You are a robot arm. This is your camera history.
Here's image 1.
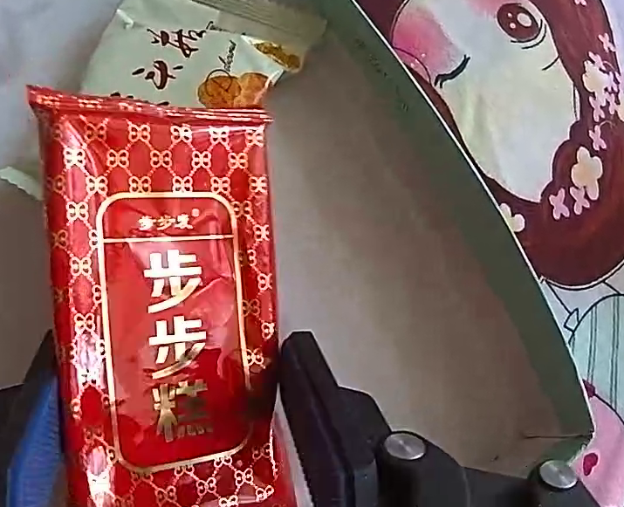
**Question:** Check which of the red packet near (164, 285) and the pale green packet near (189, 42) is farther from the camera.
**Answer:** The pale green packet.

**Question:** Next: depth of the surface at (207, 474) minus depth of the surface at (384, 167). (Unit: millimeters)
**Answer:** Approx. -49 millimetres.

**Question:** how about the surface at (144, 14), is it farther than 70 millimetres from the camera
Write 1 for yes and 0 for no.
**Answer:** 1

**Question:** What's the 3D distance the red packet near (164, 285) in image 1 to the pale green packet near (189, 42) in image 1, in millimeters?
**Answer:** Approx. 77 millimetres.

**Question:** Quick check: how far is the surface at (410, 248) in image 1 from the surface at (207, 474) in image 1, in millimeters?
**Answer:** Approx. 82 millimetres.

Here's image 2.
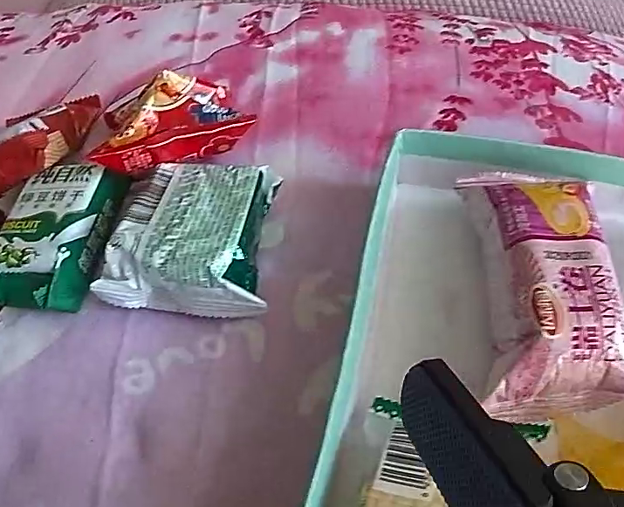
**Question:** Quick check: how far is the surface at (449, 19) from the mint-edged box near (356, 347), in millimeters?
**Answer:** Approx. 243 millimetres.

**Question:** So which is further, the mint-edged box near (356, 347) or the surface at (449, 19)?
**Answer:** The surface at (449, 19).

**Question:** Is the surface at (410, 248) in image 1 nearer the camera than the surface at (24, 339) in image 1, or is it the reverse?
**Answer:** The surface at (24, 339) in image 1.

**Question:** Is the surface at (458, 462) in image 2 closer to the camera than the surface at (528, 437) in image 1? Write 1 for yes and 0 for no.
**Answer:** 1

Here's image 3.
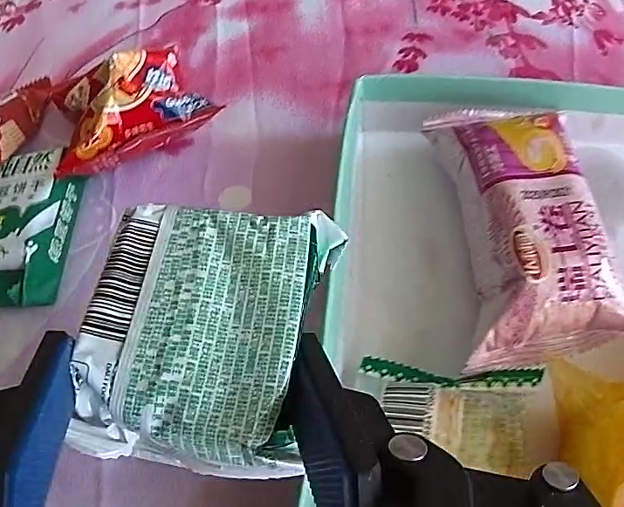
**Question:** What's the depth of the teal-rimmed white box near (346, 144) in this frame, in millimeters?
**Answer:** Approx. 194 millimetres.

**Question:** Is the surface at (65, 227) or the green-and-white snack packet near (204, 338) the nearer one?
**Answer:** The green-and-white snack packet near (204, 338).

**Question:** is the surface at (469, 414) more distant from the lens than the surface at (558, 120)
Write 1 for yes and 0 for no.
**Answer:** 0

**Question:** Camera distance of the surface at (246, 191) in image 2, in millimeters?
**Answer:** Approx. 210 millimetres.

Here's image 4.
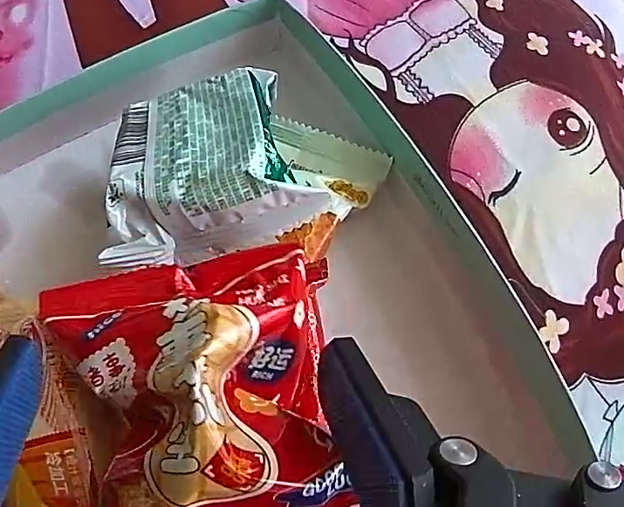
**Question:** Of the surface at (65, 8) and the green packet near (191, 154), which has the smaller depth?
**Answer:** The green packet near (191, 154).

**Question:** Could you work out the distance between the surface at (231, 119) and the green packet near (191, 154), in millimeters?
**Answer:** Approx. 18 millimetres.

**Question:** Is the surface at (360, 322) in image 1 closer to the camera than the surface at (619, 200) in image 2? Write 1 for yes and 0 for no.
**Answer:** 1

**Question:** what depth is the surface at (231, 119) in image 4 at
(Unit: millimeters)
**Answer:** Approx. 159 millimetres.

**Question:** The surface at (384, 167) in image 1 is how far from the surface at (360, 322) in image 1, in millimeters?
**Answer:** Approx. 46 millimetres.

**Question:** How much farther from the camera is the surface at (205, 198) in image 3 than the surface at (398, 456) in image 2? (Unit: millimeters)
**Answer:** 70 millimetres.

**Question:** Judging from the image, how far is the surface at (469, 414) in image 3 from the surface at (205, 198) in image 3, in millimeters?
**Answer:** Approx. 136 millimetres.

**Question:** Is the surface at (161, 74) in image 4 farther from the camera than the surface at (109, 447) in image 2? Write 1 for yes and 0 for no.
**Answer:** 1

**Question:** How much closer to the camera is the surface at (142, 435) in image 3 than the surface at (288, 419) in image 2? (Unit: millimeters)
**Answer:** 81 millimetres.

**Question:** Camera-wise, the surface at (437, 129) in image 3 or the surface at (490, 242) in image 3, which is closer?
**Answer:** The surface at (490, 242) in image 3.

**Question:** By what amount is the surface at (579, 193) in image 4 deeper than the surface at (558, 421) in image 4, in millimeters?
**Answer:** Approx. 48 millimetres.

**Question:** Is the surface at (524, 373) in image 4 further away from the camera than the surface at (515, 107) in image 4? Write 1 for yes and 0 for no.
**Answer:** 0

